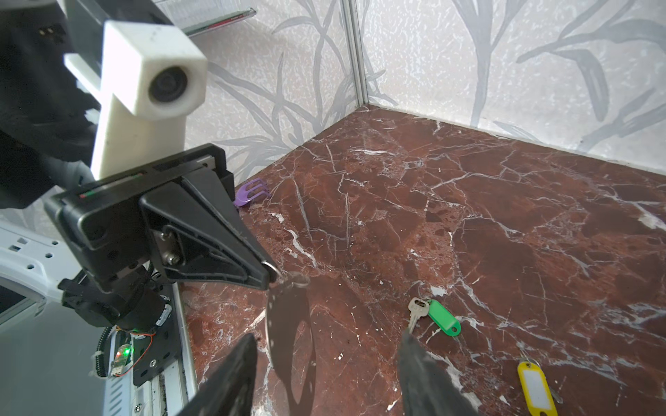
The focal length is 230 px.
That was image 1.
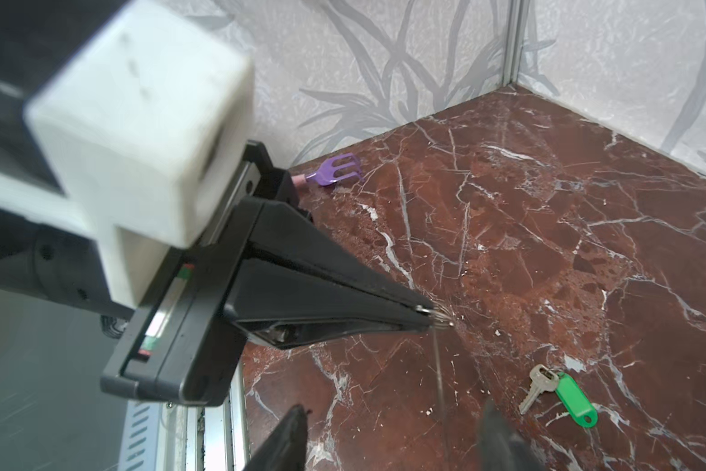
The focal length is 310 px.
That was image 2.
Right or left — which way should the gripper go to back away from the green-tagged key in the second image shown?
left
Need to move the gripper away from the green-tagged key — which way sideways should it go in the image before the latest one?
left
